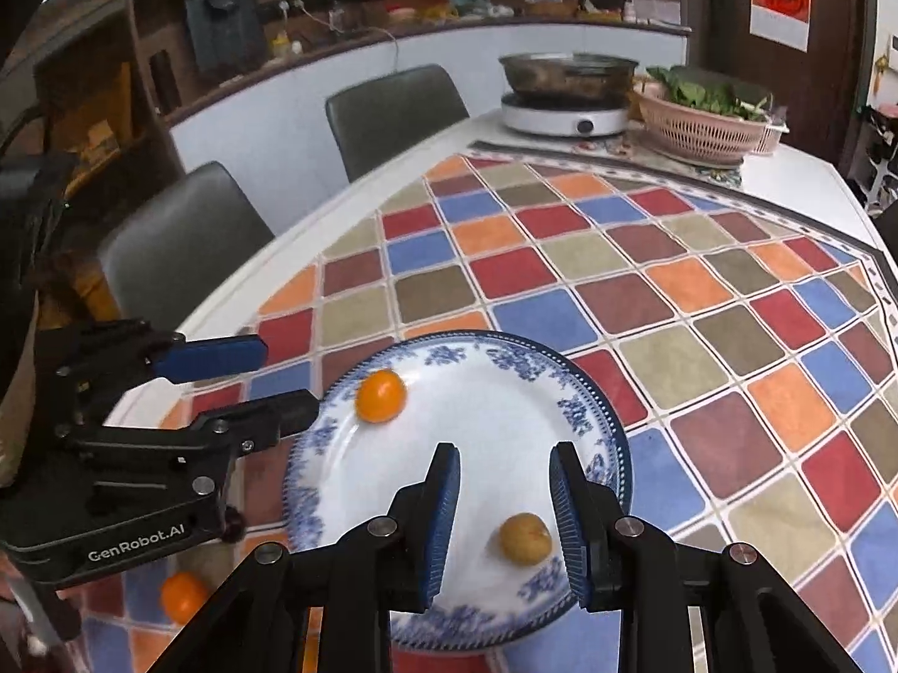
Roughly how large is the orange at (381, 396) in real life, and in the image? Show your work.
True span ≈ 3.6 cm
Edge pixels: (381, 370), (381, 424)
Apparent span = 424 - 370 = 54 px
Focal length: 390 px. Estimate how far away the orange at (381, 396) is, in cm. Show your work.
Distance from the camera = focal length · true span / apparent span = 390 · 3.6 / 54 = 26.0 cm
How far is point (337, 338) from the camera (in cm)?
31.8
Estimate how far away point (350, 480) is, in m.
0.226
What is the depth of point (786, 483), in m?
0.199
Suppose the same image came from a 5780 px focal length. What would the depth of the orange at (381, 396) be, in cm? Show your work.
Distance from the camera = focal length · true span / apparent span = 5780 · 3.6 / 54 = 385.3 cm
